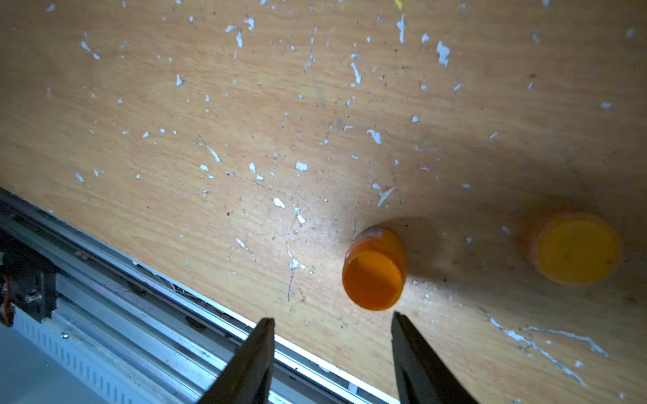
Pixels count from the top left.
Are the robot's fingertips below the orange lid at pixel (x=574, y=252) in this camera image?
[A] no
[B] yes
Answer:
[B] yes
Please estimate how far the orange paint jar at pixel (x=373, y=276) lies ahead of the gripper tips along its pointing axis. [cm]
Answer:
2.2 cm
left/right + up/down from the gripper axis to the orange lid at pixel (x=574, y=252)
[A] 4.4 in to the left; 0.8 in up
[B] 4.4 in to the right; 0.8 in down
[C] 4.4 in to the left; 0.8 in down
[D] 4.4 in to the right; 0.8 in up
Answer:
[D] 4.4 in to the right; 0.8 in up
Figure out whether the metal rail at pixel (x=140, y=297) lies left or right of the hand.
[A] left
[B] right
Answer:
[A] left
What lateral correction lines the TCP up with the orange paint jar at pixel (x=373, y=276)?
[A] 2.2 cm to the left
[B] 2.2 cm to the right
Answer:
[B] 2.2 cm to the right
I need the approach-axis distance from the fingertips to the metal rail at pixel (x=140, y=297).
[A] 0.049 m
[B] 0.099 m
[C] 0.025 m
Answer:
[B] 0.099 m
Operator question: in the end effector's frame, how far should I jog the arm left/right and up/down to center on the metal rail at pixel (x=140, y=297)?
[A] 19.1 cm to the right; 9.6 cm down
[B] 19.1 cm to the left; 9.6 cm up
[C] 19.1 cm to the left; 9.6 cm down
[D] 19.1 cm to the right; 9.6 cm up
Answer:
[C] 19.1 cm to the left; 9.6 cm down
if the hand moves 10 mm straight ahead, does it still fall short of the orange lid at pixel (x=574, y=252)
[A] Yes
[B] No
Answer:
[A] Yes
